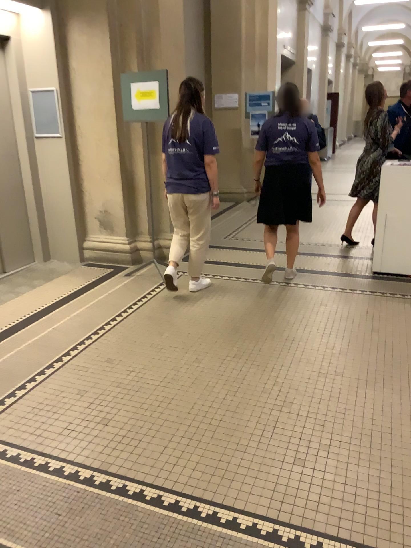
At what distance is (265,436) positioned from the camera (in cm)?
215

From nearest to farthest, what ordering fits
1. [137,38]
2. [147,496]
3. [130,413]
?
1. [147,496]
2. [130,413]
3. [137,38]

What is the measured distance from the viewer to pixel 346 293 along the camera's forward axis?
3898 mm

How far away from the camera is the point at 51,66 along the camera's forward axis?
442cm

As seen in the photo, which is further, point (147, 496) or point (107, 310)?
point (107, 310)

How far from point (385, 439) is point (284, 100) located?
269 centimetres

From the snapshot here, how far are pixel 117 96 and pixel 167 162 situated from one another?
120 centimetres

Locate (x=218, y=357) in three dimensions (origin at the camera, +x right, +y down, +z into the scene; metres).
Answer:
(0.09, 0.57, 2.90)

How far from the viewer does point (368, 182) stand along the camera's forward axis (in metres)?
4.79

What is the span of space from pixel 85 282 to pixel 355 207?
112 inches

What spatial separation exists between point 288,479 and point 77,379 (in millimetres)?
1370

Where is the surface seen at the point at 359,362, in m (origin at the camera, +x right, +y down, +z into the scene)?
(0.95, 0.57, 2.80)

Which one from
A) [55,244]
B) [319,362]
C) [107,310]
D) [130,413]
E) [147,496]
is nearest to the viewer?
[147,496]

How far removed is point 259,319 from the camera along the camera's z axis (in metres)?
3.43

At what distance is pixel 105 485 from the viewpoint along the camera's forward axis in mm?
1896

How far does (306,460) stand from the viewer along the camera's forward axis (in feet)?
6.55

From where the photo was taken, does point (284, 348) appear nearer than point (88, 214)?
Yes

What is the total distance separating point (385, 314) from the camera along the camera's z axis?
3.47m

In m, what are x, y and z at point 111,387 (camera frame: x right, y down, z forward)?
(-0.53, 0.68, 2.59)

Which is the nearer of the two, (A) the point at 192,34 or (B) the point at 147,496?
(B) the point at 147,496

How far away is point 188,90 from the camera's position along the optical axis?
348cm

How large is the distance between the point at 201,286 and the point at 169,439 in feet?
6.58

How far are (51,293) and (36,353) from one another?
1142 mm
